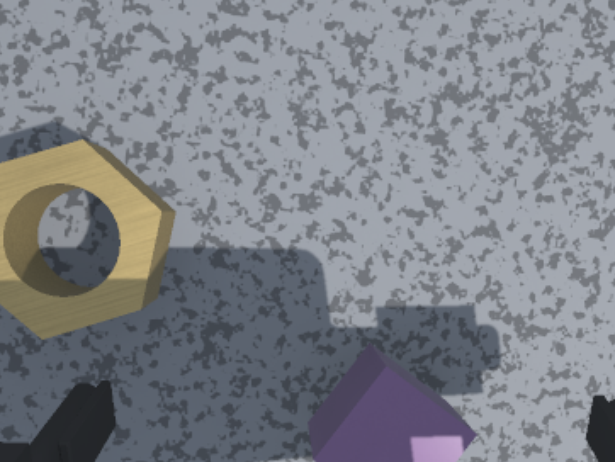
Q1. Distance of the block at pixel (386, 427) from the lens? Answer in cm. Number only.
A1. 14.1

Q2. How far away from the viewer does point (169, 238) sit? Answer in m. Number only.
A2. 0.162

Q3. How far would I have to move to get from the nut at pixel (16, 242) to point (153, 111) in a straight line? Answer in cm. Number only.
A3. 4.5

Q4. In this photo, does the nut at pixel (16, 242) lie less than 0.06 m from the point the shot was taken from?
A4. No

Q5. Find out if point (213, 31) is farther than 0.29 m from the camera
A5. No

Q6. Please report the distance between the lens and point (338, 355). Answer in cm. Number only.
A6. 16.7

